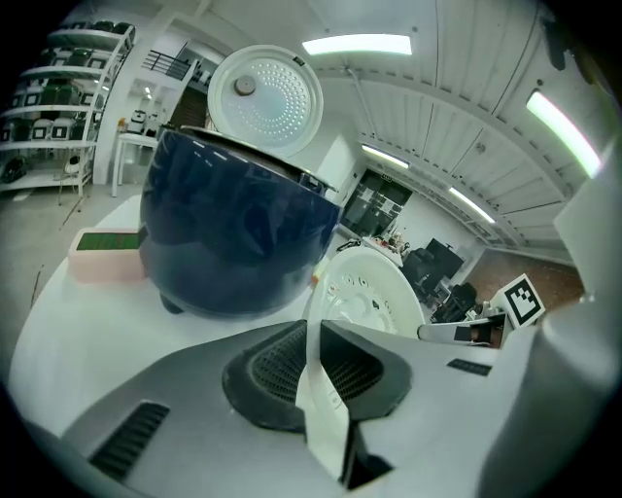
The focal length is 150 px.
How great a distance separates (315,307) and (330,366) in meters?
0.046

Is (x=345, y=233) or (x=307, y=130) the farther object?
(x=345, y=233)

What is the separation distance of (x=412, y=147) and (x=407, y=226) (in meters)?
2.518

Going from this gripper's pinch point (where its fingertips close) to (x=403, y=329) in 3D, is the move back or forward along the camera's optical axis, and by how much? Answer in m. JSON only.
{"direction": "forward", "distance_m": 0.070}

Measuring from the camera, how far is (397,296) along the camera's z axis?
0.195 m

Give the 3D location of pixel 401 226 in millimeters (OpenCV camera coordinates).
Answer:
(2921, -731, 4333)

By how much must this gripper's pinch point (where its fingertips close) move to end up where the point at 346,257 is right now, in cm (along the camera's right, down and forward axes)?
(3.0, -4.4, 4.9)

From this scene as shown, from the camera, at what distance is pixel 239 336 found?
0.076 m

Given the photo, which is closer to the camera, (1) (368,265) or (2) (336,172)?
(1) (368,265)

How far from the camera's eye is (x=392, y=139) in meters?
2.619

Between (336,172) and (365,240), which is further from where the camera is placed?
(336,172)

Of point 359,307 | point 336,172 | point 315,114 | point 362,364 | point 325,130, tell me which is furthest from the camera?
point 336,172

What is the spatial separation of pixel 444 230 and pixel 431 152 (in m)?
2.713

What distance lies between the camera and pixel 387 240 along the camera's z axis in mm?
2595

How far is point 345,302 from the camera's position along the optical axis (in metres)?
0.167

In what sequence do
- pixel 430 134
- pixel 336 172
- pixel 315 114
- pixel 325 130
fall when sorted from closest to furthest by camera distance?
pixel 315 114
pixel 430 134
pixel 325 130
pixel 336 172

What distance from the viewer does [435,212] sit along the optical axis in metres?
3.754

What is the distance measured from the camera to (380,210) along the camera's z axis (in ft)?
15.035

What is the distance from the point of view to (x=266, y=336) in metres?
0.080

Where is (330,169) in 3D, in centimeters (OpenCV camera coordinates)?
(45.3, -191.8, 330.3)

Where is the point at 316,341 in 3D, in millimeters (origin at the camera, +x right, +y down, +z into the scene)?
(3, 73, 103)

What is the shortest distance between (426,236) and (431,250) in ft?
1.553

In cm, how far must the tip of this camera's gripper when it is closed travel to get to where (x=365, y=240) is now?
182.3

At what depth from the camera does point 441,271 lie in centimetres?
363.2

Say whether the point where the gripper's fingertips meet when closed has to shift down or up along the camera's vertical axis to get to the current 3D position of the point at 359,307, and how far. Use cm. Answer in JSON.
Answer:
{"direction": "down", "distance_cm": 2.3}

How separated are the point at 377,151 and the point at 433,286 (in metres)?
3.984

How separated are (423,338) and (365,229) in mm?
5094
